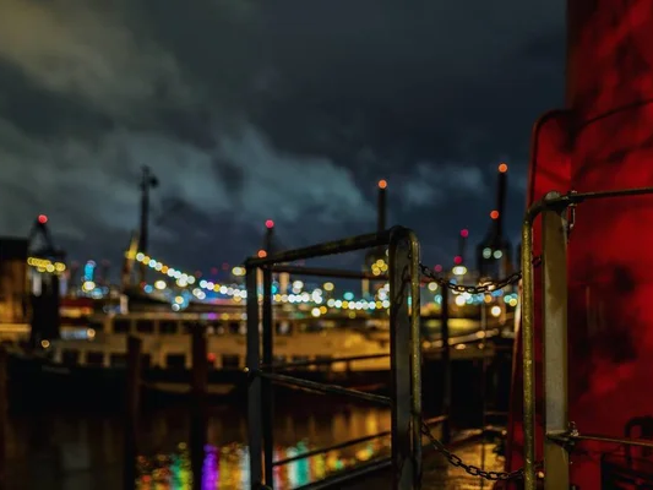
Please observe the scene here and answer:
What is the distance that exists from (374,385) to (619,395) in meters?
17.4

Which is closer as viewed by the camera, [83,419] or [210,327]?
[83,419]

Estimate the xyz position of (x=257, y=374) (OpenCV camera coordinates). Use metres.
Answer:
(-0.42, 0.79, 3.90)

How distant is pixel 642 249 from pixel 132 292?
3042 cm

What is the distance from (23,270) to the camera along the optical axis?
3552cm

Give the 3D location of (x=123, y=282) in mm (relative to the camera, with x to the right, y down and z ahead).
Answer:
(-10695, 1967, 33417)

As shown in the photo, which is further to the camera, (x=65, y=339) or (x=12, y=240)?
(x=12, y=240)

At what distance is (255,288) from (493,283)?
5.17 feet

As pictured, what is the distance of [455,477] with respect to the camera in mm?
5750

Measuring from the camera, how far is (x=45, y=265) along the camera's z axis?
44.4 metres

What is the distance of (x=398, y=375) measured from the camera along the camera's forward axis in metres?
2.69

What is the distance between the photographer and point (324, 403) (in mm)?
19532

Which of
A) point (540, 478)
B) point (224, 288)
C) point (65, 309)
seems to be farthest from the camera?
point (65, 309)

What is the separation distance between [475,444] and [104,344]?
1906 cm

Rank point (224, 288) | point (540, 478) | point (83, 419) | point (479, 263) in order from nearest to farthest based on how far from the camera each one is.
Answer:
1. point (540, 478)
2. point (83, 419)
3. point (224, 288)
4. point (479, 263)

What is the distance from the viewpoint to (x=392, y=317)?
2.71 meters

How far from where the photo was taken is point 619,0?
3590 millimetres

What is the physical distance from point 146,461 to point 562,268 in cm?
1104

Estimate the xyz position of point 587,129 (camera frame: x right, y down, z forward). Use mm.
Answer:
(1576, -699, 3820)

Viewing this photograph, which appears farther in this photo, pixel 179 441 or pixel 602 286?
pixel 179 441

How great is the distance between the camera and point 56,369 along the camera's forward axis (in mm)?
21029

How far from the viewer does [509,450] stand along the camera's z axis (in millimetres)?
4160

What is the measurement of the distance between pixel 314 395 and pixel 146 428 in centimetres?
599
